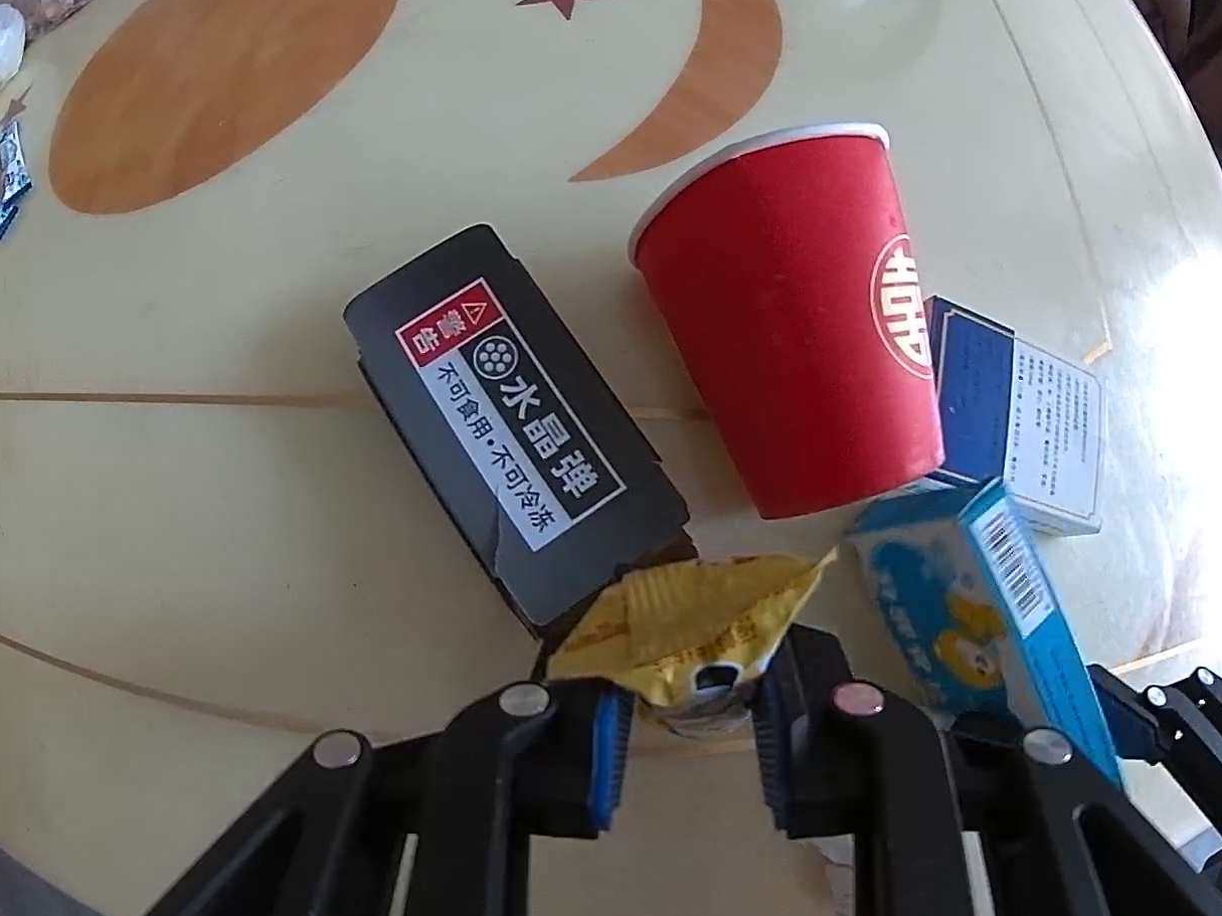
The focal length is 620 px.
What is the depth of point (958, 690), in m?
0.154
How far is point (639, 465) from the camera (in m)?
0.153
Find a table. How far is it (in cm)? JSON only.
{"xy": [191, 493], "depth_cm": 15.0}
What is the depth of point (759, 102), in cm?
21.8
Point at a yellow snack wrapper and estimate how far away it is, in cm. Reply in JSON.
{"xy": [694, 623], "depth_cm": 8.4}
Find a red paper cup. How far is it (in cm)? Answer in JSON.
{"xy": [795, 322], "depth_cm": 13.7}
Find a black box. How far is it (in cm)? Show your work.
Position in the image: (513, 422)
Edge pixels: (429, 484), (595, 369)
Size in the image = sqrt((595 - 429)^2 + (484 - 369)^2) = 202 px
Physical size: about 5.1 cm
Distance = focal length * physical size / size in the image = 620 * 5.1 / 202 = 15.7 cm
